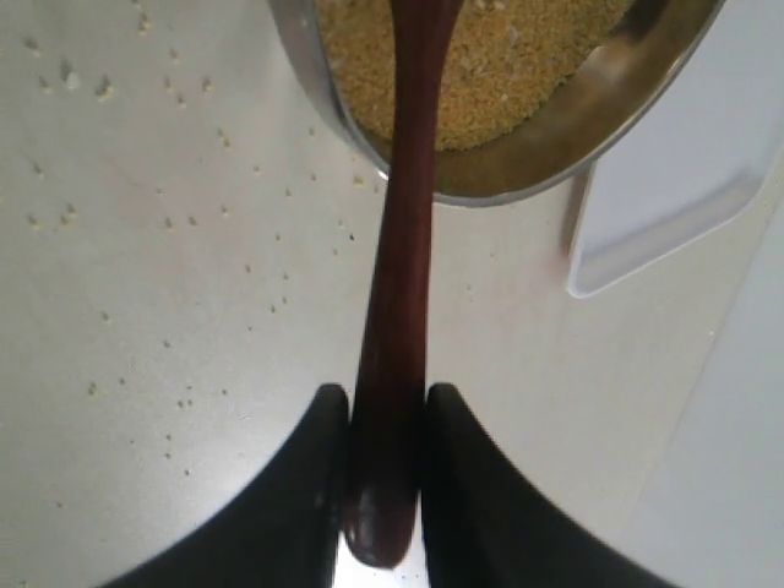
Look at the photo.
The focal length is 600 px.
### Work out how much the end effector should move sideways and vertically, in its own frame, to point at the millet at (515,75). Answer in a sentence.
The sideways and vertical offset from the gripper's axis to the millet at (515,75) is 3.8 centimetres to the right and 6.3 centimetres up.

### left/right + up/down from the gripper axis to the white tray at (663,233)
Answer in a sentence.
The sideways and vertical offset from the gripper's axis to the white tray at (663,233) is 17.8 centimetres to the right and 4.3 centimetres down.

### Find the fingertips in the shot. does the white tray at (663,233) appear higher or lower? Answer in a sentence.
The white tray at (663,233) is higher in the shot.

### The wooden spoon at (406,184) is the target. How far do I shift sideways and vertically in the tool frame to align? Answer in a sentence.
To line the gripper up with the wooden spoon at (406,184) in its own frame, it should move 0.4 centimetres to the right and 4.7 centimetres up.

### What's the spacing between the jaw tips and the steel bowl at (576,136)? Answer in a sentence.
The steel bowl at (576,136) is located 10.9 centimetres from the end effector's fingertips.

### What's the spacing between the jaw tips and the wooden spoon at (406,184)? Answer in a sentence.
The wooden spoon at (406,184) is located 4.8 centimetres from the end effector's fingertips.

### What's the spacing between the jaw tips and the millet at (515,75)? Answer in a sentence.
The millet at (515,75) is located 10.9 centimetres from the end effector's fingertips.

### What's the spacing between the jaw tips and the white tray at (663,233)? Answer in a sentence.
The white tray at (663,233) is located 32.4 centimetres from the end effector's fingertips.

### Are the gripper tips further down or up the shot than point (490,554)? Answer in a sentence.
In the shot, the gripper tips appear further up.

